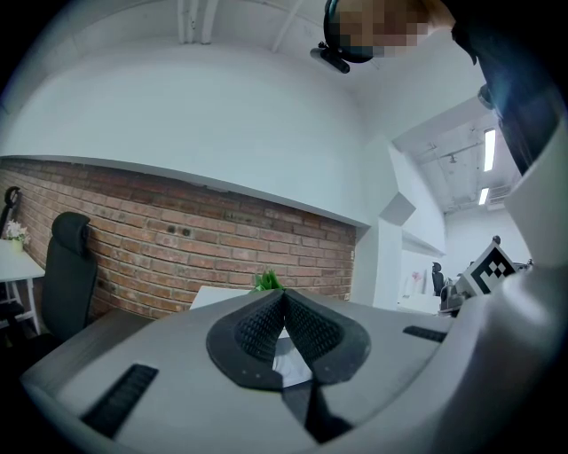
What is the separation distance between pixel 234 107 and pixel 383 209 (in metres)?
1.081

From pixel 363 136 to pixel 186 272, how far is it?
1663 millimetres

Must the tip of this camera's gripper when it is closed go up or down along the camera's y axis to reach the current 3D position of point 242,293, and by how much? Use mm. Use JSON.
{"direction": "down", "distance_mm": 196}

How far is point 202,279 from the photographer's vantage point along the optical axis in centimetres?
52.8

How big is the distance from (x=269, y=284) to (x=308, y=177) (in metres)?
0.545

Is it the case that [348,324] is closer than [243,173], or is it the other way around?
[348,324]

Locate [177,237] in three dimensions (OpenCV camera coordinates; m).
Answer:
(-0.474, 0.052, 0.508)

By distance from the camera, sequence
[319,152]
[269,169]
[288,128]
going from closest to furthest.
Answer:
[269,169] → [288,128] → [319,152]

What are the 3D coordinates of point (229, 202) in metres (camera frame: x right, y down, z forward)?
(-0.261, -0.113, 0.622)

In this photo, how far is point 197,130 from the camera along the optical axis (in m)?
0.467

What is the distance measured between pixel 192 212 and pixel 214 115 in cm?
48.9

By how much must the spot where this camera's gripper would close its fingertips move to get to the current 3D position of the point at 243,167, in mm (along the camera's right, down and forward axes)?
(-177, -306, 426)

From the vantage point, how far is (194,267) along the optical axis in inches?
20.58

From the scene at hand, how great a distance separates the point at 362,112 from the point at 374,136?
59.4cm

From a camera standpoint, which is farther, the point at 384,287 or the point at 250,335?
the point at 384,287

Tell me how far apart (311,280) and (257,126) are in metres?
0.900

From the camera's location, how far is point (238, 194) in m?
0.644

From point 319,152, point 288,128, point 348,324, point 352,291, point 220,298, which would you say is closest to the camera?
point 348,324

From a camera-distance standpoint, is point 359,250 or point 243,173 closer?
point 243,173

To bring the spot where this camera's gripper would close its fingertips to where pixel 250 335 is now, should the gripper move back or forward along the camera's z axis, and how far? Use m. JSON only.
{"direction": "back", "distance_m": 0.045}

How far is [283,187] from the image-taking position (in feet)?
1.967

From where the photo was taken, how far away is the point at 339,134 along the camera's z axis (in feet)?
2.785

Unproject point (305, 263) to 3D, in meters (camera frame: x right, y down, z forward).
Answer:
(0.131, 0.220, 0.746)

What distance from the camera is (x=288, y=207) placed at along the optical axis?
29.43 inches

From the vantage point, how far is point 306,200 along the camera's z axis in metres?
0.640

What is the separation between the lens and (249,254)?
63.1cm

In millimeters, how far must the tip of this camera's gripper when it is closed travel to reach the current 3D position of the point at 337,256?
836
